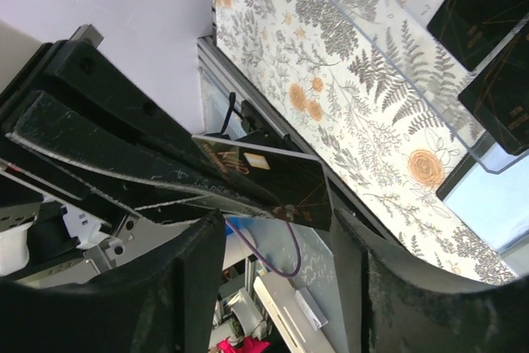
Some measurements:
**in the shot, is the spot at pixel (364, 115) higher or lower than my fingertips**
The spot at pixel (364, 115) is higher in the shot.

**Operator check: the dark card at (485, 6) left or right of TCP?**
Right.

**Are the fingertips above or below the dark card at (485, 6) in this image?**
In the image, the fingertips are below the dark card at (485, 6).

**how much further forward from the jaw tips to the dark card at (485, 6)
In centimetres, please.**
Something like 15.5 centimetres.

